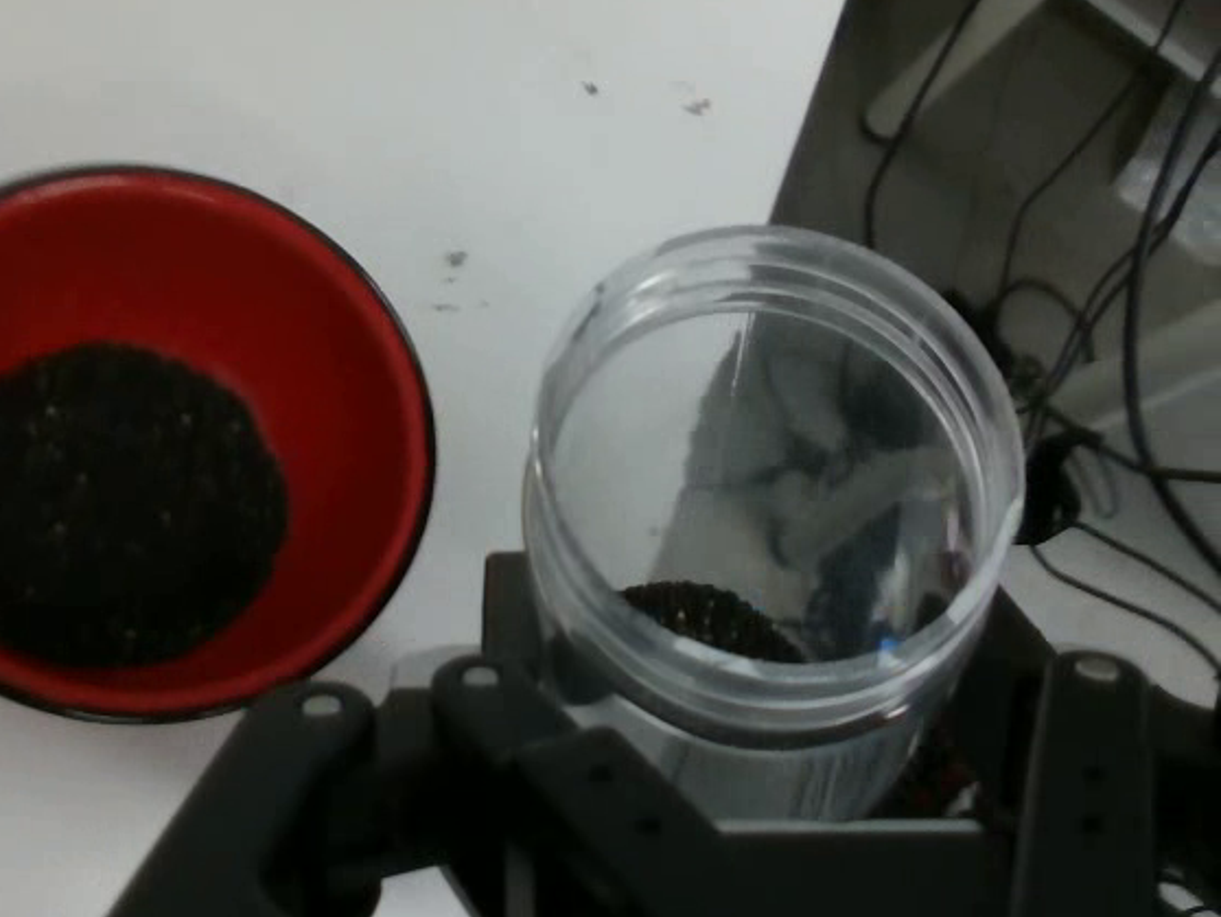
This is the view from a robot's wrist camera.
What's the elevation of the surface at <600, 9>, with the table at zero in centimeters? Its height is 0.0 centimetres.
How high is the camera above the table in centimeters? It's 40.3 centimetres up.
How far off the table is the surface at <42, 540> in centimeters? It's 3.4 centimetres up.
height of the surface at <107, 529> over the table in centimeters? Its height is 3.0 centimetres.
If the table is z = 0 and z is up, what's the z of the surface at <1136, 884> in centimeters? Its height is 31.8 centimetres.
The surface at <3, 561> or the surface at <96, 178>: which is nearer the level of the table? It's the surface at <3, 561>.
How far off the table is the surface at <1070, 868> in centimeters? Its height is 31.5 centimetres.
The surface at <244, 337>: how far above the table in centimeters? It's 2.1 centimetres up.
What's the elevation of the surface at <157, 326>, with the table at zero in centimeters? It's 1.5 centimetres up.
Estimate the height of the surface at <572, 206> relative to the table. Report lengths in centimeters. It's 0.0 centimetres up.
